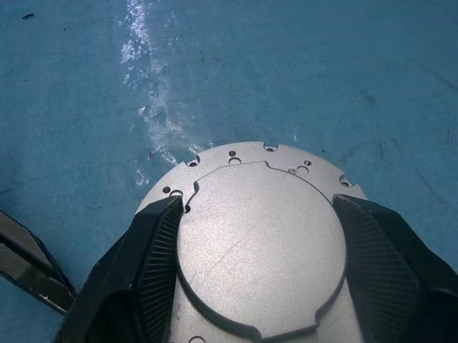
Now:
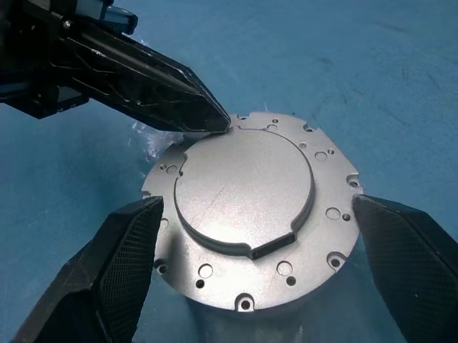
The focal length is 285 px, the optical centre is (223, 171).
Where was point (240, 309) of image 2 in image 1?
out of view
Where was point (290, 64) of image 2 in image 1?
[331, 91]
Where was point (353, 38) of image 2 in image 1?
[404, 80]
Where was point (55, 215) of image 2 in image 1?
[22, 202]
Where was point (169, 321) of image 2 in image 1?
out of view
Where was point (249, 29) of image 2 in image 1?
[293, 34]
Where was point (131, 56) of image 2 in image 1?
moved
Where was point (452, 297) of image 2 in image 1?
on the gripper
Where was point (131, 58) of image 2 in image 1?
moved
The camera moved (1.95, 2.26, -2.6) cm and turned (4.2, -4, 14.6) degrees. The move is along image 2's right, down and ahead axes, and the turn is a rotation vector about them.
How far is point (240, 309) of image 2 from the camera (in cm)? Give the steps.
Match in image 1: out of view, so can't triangulate
Estimated depth: about 8.6 cm
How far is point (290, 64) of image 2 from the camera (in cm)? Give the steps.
Match in image 1: (331, 91)
Lens distortion: small
Without the rotation = (331, 91) rotated by (-4.2, 4, -14.6) degrees = (330, 84)
Shift in x = 330 - 290 = 40 px
Pixels from centre = 330 - 223 = 107 px
Depth = (focal length * move right - pixels from centre * move ahead) / shift = (285 * 1.95 - 107 * (-2.6)) / 40 = (555.75 - (-278.2)) / 40 = 833.95 / 40 = 20.8 cm
